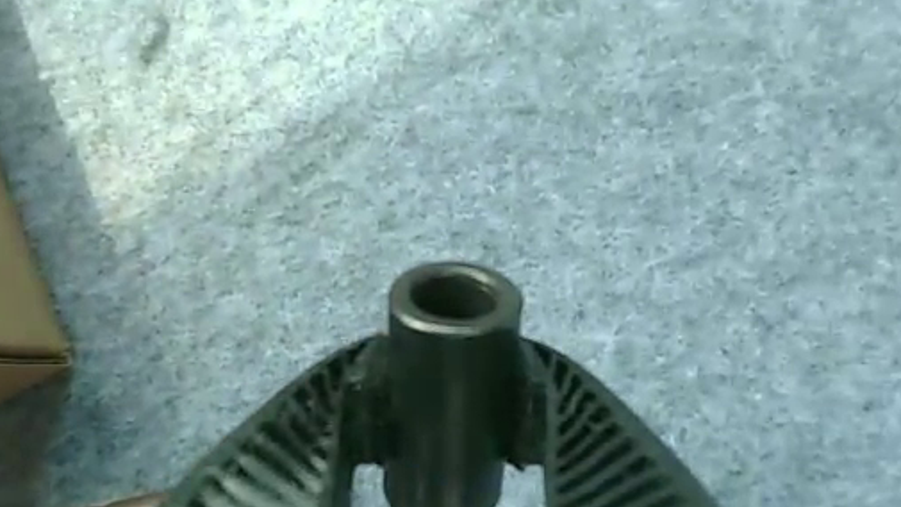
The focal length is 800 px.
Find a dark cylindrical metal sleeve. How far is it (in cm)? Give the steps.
Pixel: (454, 363)
Edges: (390, 394), (517, 396)
Span in the image = √((517 − 390)² + (396 − 394)²) = 127 px
Actual span ≈ 1.8 cm
Distance = focal length × actual span ÷ span in the image = 800 × 1.8 ÷ 127 = 11.3 cm
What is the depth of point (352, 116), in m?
0.186
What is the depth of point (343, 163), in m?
0.184
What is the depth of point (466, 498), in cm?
12.0
